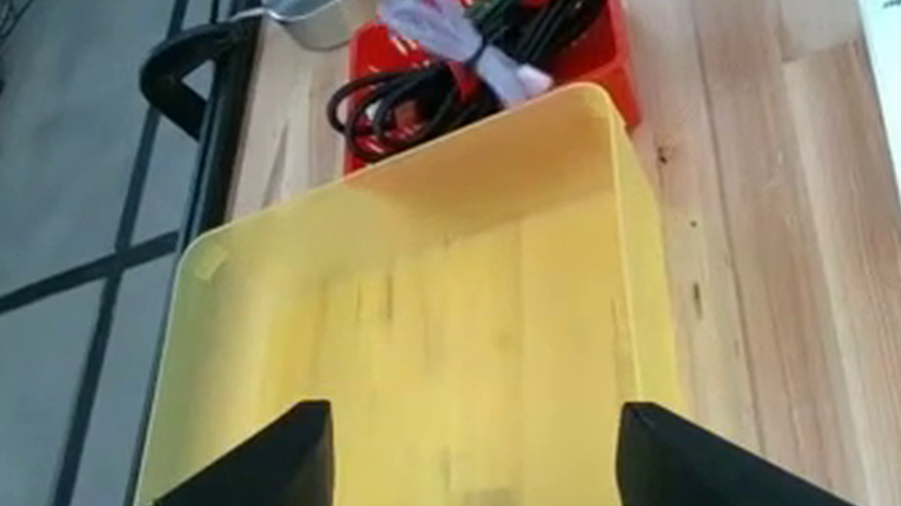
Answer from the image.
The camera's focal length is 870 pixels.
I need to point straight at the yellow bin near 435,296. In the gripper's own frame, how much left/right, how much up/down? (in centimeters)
0.6cm to the right, 9.9cm down

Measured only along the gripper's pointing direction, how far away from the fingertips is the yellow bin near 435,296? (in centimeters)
32.4cm

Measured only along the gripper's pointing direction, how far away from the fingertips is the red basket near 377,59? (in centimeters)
41.4cm

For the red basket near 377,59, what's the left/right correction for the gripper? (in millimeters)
27mm to the left

